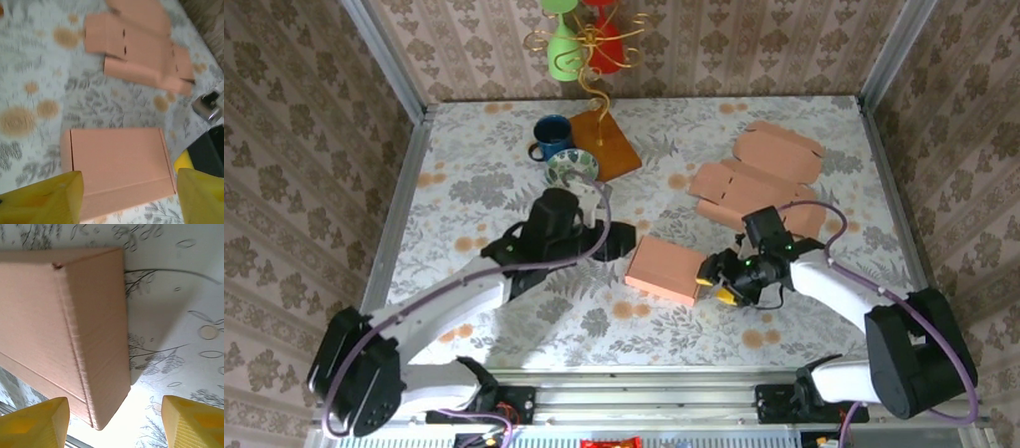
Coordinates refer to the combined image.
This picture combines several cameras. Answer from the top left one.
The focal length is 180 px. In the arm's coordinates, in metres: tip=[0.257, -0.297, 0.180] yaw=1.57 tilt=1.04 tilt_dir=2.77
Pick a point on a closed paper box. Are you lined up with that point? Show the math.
Closed paper box: pixel (117, 168)
Where the gripper would land if lowered vertically: (59, 195)
Gap right in the picture: about 0.057 m
Gap up in the picture: about 0.030 m
Picture right, in the arm's axes = (cos(yaw), sin(yaw)) = (cos(1.57), sin(1.57)) = (0.001, 1.000)
Picture up, in the arm's axes = (-sin(yaw), cos(yaw)) = (-1.000, 0.001)
Move = gap right * picture right + gap up * picture up = 0.057 * (0.001, 1.000) + 0.030 * (-1.000, 0.001) = (-0.030, 0.057) m
Target = tip + move = (0.257, -0.297) + (-0.030, 0.057) = (0.227, -0.240) m
Distance to move = sqrt((-0.030)^2 + 0.057^2) = 0.064 m
Lined up (within 0.02 m)? 0.064 >= 0.02, so no
